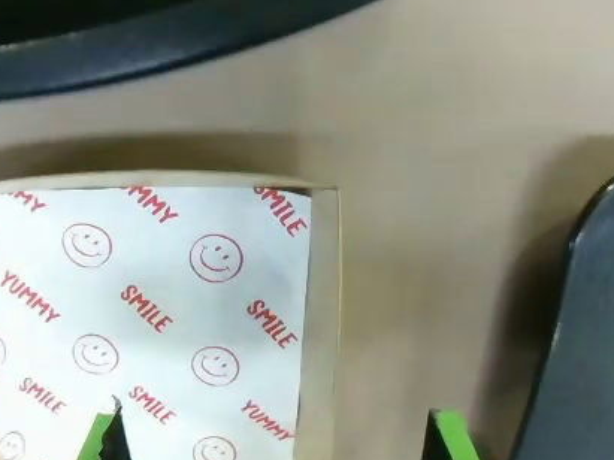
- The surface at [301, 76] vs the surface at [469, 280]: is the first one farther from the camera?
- no
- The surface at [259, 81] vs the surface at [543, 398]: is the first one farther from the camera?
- no
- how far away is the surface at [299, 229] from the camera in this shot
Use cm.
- 17.6cm
